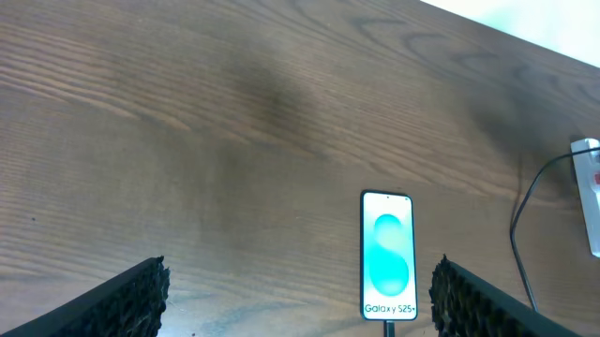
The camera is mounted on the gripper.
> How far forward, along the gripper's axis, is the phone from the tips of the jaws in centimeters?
22.5
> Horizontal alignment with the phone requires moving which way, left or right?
right
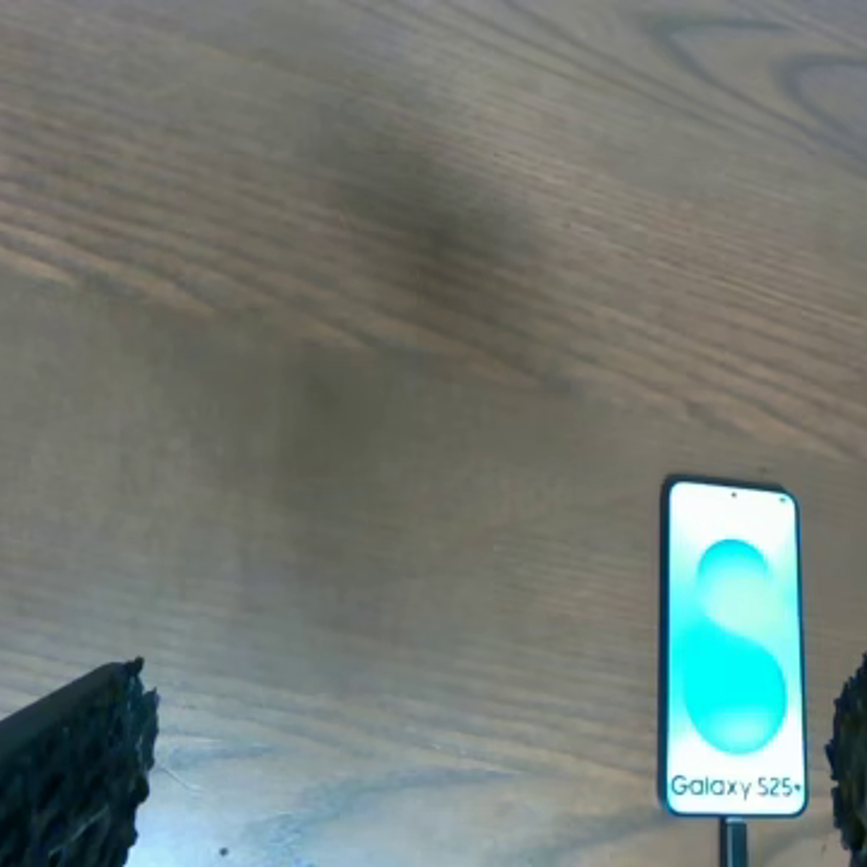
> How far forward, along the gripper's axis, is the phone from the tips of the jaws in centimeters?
23.9
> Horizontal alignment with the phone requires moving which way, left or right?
right
